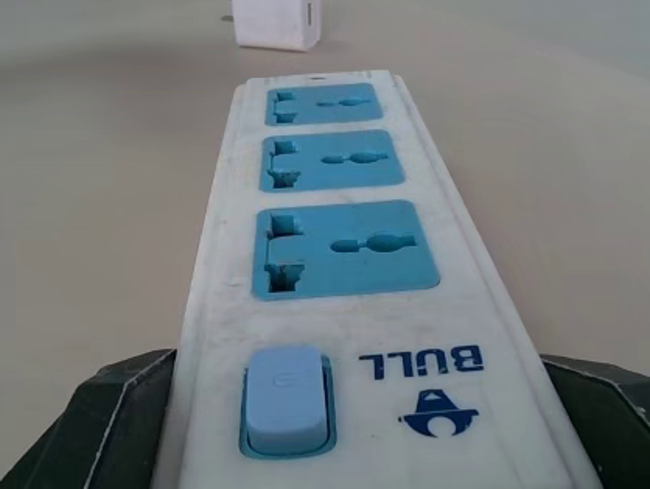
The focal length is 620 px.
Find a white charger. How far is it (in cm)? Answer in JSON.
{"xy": [276, 11], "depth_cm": 33.9}
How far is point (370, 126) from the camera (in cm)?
16.7
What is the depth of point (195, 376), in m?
0.090
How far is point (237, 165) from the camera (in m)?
0.151
